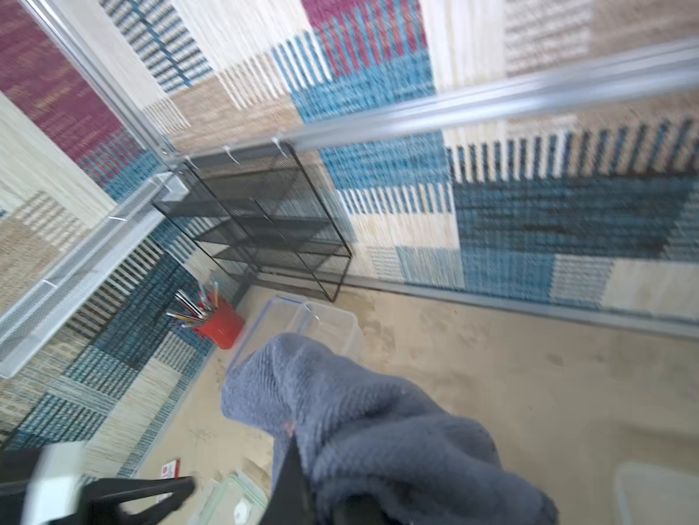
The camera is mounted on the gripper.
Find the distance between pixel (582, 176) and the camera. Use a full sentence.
Along the camera's viewing axis, pixel (582, 176) is 43.1 cm out.
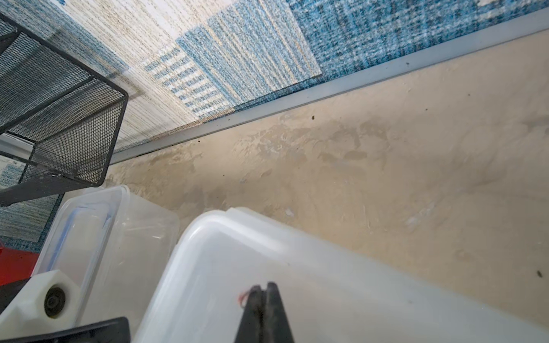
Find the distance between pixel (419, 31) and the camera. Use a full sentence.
Along the camera's viewing axis, pixel (419, 31) is 25.4 cm out.
